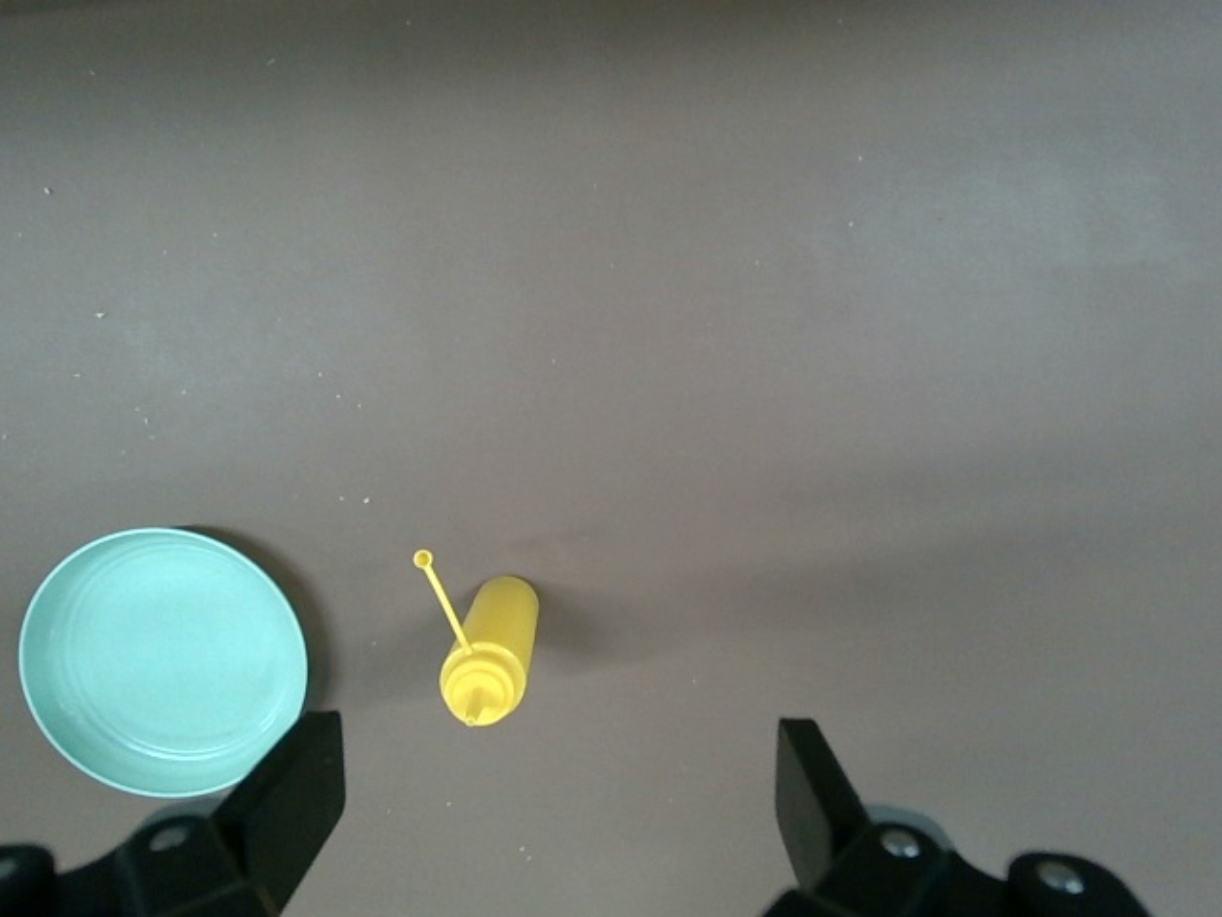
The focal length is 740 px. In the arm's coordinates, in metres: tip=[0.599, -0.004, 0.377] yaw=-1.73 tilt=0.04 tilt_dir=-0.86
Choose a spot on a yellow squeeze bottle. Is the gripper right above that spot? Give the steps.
Yellow squeeze bottle: pixel (485, 669)
Where the gripper would land: (583, 499)
Gap right in the picture ≈ -0.052 m
Gap up in the picture ≈ -0.073 m
Picture right, in the arm's axes = (cos(yaw), sin(yaw)) = (cos(-1.73), sin(-1.73)) = (-0.159, -0.987)
Picture up, in the arm's axes = (-sin(yaw), cos(yaw)) = (0.987, -0.159)
Move = gap right × picture right + gap up × picture up = -0.052 × (-0.159, -0.987) + (-0.073) × (0.987, -0.159) = (-0.064, 0.063) m
Goal = tip + move = (0.599, -0.004) + (-0.064, 0.063) = (0.535, 0.059) m
Distance to move = √((-0.064)² + 0.063²) = 0.090 m
Lined up (within 0.02 m)? 0.090 ≥ 0.02, so no
